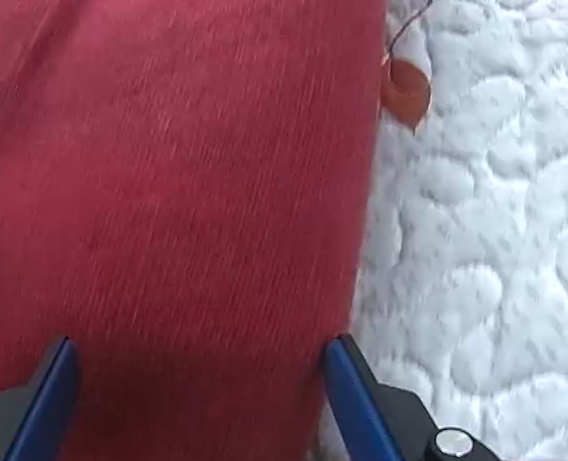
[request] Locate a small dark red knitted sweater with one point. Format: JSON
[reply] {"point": [153, 146]}
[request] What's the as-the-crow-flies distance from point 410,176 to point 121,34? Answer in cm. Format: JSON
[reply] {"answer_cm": 10.9}
